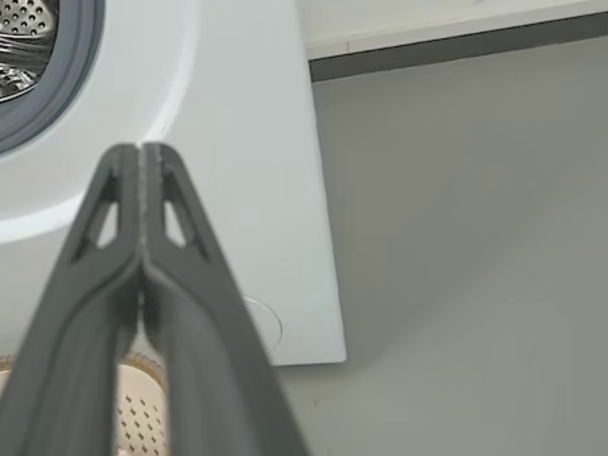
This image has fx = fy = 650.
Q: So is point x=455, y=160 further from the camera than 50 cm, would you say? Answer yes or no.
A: Yes
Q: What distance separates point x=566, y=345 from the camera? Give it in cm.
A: 72.3 cm
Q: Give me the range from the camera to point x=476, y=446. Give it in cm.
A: 65.6 cm
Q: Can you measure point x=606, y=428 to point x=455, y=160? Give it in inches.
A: 15.2 in
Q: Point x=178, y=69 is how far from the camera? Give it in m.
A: 0.468 m
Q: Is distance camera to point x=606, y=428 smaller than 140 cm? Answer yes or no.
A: Yes
